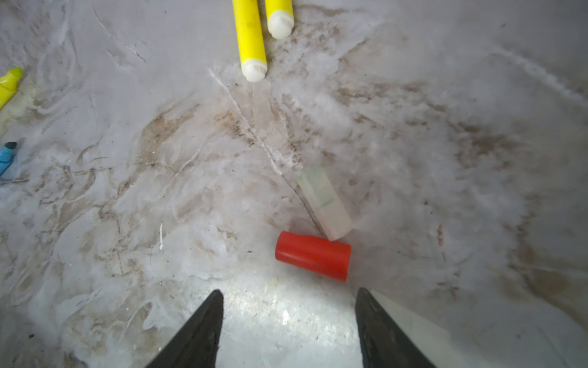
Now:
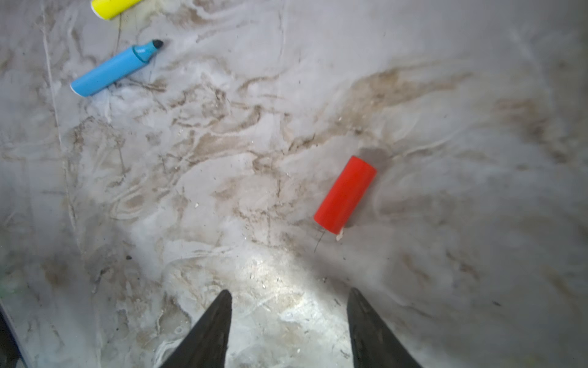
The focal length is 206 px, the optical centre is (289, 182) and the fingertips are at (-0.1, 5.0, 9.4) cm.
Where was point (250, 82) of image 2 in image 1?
[83, 152]
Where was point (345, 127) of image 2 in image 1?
[145, 164]
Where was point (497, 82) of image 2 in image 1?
[211, 104]
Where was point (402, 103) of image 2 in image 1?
[170, 135]
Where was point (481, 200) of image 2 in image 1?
[224, 185]
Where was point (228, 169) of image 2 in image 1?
[84, 225]
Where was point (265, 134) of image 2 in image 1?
[101, 188]
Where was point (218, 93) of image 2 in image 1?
[65, 169]
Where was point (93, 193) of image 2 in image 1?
out of view
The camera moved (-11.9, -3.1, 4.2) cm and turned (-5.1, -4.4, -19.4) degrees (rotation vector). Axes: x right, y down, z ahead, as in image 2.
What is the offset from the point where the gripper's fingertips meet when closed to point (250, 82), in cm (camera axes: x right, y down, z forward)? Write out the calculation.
Match in image 1: (83, 152)
Lens distortion: small
Corrected for the turn = (83, 152) rotated by (5.1, 4.4, 19.4) degrees = (130, 74)
Shift in x = 130 - 250 = -120 px
Pixels from centre = 130 - 289 = -159 px
Depth = (focal length * move right - pixels from centre * move ahead) / shift = (206 * (-11.9) - (-159) * 4.2) / (-120) = (-2451.4 - (-667.8)) / (-120) = -1783.6 / (-120) = 14.9 cm
Right of the camera: about -2.8 cm
Down from the camera: about -6.7 cm
From the fingertips = (right, down, depth) - fingertips = (-2.8, -6.7, 14.9) - (-0.1, 5.0, 9.4) = (-2.7, -11.7, 5.5) cm
Between the fingers? no
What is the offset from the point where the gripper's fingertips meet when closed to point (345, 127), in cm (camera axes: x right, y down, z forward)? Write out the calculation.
Match in image 1: (145, 164)
Lens distortion: small
Corrected for the turn = (145, 164) rotated by (5.1, 4.4, 19.4) degrees = (181, 104)
Shift in x = 181 - 345 = -164 px
Pixels from centre = 181 - 289 = -108 px
Depth = (focal length * move right - pixels from centre * move ahead) / shift = (206 * (-11.9) - (-108) * 4.2) / (-164) = (-2451.4 - (-453.6)) / (-164) = -1997.8 / (-164) = 12.2 cm
Right of the camera: about 3.3 cm
Down from the camera: about -3.0 cm
From the fingertips = (right, down, depth) - fingertips = (3.3, -3.0, 12.2) - (-0.1, 5.0, 9.4) = (3.4, -8.0, 2.8) cm
Between the fingers? no
